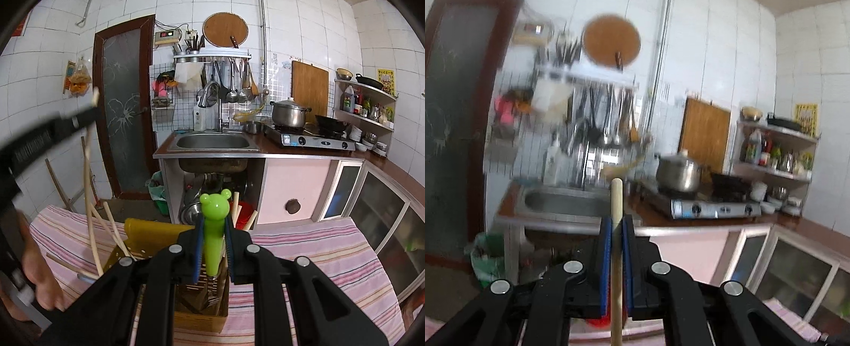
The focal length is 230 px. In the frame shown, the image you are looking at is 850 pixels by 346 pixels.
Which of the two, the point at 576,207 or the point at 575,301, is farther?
the point at 576,207

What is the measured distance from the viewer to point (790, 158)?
153.0 cm

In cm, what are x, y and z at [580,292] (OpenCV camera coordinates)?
(-1.8, 4.0, 6.9)

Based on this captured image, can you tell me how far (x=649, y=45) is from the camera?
1.35 m

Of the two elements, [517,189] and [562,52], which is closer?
[517,189]

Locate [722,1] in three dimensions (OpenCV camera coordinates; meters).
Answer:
(0.765, -1.447, 1.506)

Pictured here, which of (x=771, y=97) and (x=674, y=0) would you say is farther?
(x=771, y=97)

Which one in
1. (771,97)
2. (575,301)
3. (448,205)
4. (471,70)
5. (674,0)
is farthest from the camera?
(771,97)

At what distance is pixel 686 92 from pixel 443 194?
173.3 cm

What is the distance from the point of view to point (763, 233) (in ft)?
4.23

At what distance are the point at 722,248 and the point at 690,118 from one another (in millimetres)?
872

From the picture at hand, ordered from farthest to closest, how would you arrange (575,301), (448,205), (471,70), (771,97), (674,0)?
(771,97)
(674,0)
(448,205)
(471,70)
(575,301)

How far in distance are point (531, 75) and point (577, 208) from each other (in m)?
0.77

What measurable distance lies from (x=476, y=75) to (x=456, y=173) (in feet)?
1.92

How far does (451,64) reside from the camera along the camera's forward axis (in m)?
0.93

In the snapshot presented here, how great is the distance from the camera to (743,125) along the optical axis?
1752mm

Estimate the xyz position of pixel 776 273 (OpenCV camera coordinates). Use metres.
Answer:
(0.926, 0.658, 1.238)

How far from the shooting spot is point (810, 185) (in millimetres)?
1543

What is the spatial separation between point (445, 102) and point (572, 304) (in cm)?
147.2

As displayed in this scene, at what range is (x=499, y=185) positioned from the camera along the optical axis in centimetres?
117.5

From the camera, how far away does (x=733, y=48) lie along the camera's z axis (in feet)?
5.34

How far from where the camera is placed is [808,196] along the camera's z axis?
5.084ft

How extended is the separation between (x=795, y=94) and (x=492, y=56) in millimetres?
2388
